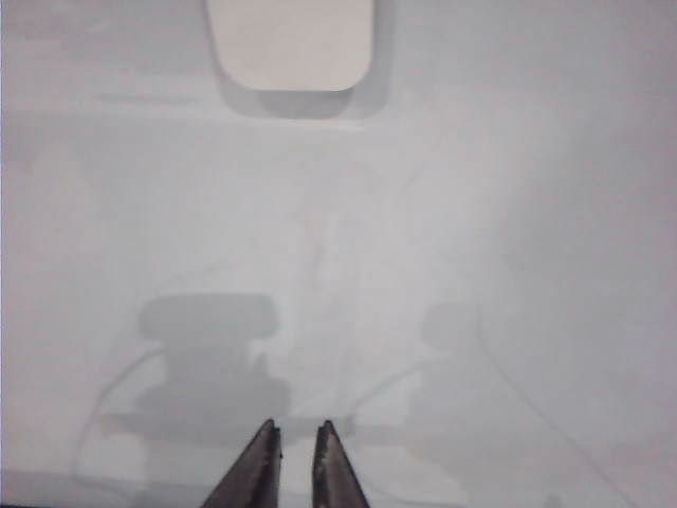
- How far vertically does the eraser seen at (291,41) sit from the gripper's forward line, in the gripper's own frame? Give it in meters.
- up 0.053 meters
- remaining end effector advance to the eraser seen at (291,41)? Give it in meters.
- 0.141 meters
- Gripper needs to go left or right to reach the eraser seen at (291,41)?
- left
